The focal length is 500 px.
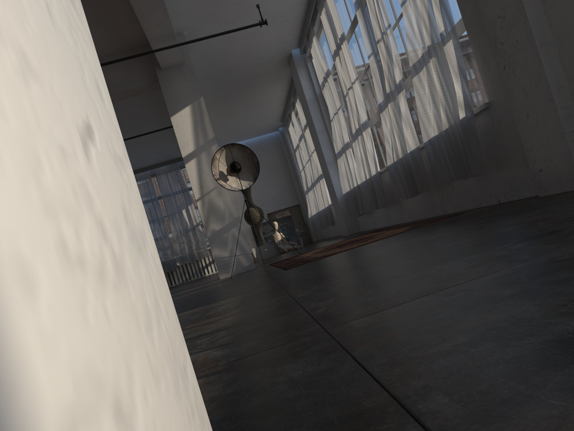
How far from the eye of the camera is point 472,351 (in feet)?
2.43

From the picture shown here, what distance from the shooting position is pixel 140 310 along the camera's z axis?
0.63 feet

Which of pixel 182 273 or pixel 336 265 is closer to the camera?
pixel 336 265

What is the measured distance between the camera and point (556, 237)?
5.15 feet

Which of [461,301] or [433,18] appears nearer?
[461,301]

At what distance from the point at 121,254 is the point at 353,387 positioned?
62 centimetres

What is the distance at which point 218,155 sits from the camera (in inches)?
292

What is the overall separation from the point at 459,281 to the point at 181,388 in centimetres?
121

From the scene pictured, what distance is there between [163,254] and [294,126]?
19.1ft

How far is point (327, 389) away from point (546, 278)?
0.58 metres

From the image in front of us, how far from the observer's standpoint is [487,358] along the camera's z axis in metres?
0.69

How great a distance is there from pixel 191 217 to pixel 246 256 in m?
8.88

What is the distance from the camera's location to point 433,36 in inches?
181

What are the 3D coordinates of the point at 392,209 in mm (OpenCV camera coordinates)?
(1301, -258, 7644)

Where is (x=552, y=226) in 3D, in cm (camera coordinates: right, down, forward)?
(91, 0, 184)

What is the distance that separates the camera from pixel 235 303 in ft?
9.20

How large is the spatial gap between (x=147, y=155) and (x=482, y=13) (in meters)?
12.7

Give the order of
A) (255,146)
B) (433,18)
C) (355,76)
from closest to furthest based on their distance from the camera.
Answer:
(433,18) < (355,76) < (255,146)

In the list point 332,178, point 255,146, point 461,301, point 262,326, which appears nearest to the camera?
point 461,301

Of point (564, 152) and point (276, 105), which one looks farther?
point (276, 105)

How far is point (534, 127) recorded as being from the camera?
138 inches

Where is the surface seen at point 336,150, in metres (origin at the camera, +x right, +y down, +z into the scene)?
(0.54, -1.47, 9.65)

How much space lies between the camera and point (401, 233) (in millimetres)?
4595
